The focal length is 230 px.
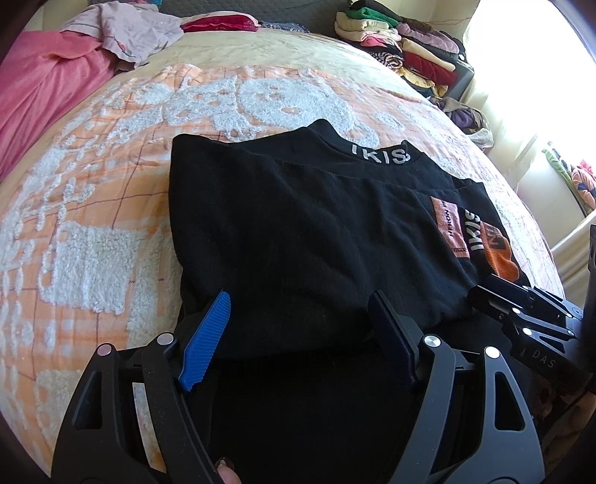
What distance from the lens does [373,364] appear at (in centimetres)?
11.6

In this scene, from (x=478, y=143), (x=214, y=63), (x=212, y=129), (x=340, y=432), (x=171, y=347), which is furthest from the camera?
(x=478, y=143)

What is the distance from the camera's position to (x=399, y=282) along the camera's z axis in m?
0.138

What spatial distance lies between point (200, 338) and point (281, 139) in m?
0.186

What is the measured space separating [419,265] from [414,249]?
1.4 centimetres

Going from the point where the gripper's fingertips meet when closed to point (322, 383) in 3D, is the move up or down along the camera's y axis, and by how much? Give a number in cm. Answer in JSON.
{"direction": "down", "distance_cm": 4.4}

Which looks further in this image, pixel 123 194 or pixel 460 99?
pixel 460 99

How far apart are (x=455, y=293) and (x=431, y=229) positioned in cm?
6.1

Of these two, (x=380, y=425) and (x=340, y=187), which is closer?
(x=380, y=425)

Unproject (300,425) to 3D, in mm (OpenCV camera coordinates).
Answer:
(2, 96, 88)

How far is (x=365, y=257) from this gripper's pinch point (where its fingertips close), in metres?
0.051

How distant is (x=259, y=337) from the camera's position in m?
0.101

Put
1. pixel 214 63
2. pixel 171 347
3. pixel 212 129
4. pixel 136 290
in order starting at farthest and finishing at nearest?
pixel 214 63 → pixel 212 129 → pixel 136 290 → pixel 171 347

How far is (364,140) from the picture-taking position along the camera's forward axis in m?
0.275

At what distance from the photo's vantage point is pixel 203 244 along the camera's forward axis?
0.122 m

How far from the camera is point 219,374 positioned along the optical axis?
97 mm

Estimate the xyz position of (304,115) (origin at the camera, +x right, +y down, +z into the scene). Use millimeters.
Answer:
(10, -166, 281)

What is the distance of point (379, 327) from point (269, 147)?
17.1cm

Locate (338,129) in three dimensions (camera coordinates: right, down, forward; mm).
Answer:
(55, -144, 278)

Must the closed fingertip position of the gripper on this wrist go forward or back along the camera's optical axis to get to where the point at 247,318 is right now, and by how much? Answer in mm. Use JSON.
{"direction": "back", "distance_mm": 24}

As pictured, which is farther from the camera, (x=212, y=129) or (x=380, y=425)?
(x=212, y=129)

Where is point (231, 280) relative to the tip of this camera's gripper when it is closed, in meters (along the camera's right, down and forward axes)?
(-0.034, -0.012, -0.014)

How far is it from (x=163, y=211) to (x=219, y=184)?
0.054 metres

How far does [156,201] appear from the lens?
0.156 meters

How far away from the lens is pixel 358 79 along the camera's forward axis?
50.9 cm

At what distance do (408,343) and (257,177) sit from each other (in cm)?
13.4

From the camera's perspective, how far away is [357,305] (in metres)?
0.116
